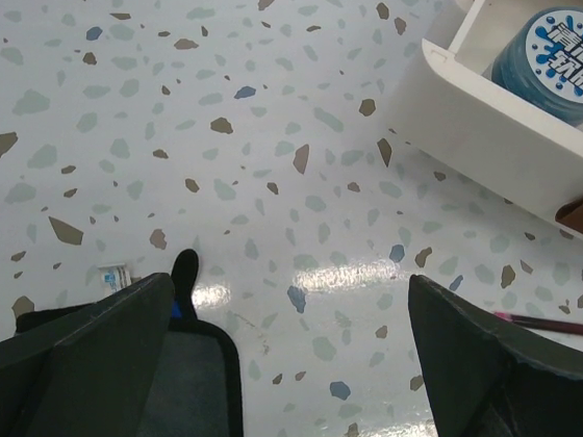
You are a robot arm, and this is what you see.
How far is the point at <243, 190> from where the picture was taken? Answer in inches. 13.2
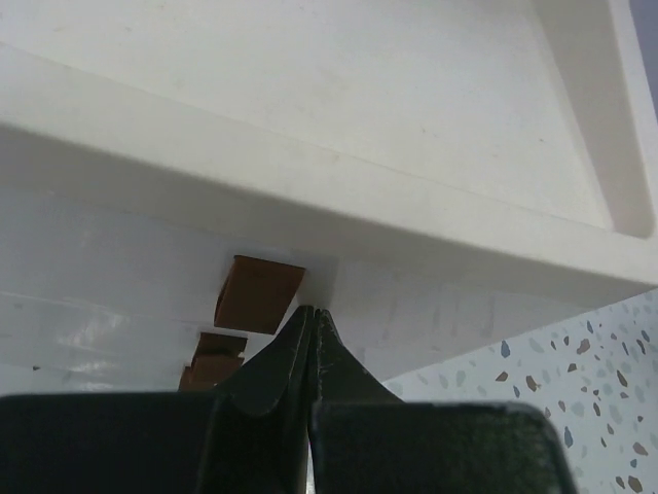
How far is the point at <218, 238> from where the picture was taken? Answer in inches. 4.2
